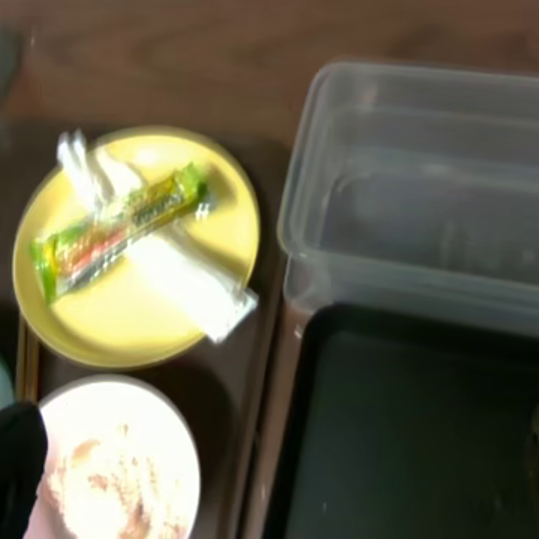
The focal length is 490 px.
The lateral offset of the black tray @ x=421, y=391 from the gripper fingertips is 9.4 cm right.
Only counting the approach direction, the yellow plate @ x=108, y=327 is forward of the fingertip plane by 23.0 cm.
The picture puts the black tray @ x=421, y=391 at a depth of 32.1 cm.
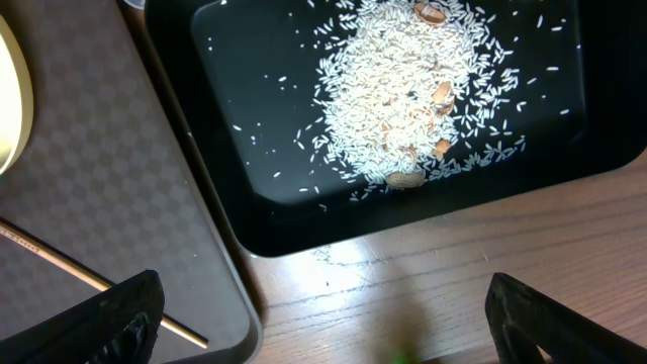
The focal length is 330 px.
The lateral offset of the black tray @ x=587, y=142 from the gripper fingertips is 19.3 cm right.
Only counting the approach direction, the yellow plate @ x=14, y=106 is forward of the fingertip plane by 17.0 cm.
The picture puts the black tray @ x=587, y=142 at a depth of 23.6 cm.
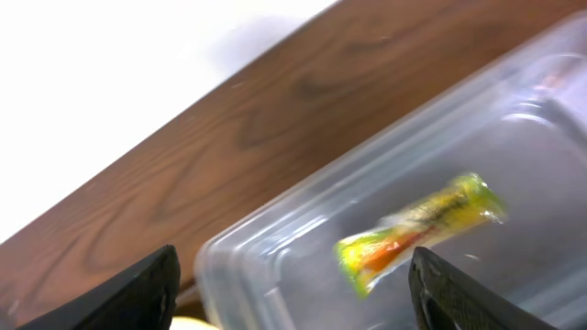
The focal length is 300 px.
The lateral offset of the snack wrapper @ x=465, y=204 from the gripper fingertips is 14.7 cm right.
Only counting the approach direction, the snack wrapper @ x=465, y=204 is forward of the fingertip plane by 14.2 cm.
